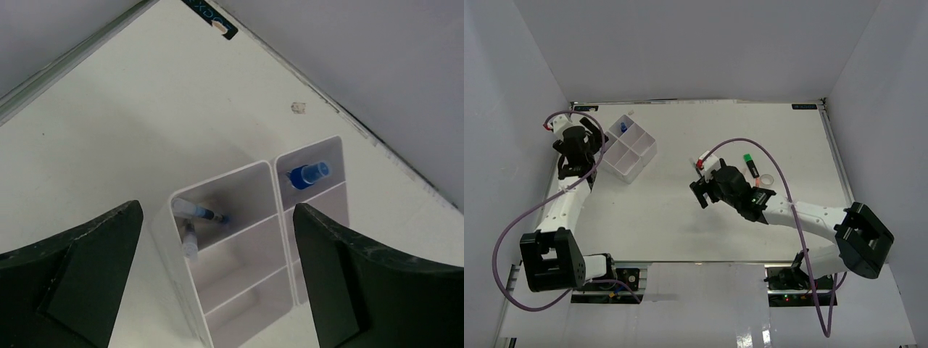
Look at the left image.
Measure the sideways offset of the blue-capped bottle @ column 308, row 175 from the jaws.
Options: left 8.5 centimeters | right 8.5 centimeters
right 8.5 centimeters
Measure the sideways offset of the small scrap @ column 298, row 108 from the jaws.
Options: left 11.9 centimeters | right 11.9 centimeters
right 11.9 centimeters
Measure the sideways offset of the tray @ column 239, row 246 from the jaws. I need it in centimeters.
right 2.0 centimeters
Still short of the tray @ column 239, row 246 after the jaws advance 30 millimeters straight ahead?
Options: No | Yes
Yes
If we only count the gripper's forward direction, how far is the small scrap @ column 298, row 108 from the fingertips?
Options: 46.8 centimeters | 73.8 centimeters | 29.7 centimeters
29.7 centimeters
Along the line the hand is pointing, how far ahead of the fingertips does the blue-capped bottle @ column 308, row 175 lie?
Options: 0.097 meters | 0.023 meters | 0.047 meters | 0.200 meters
0.097 meters
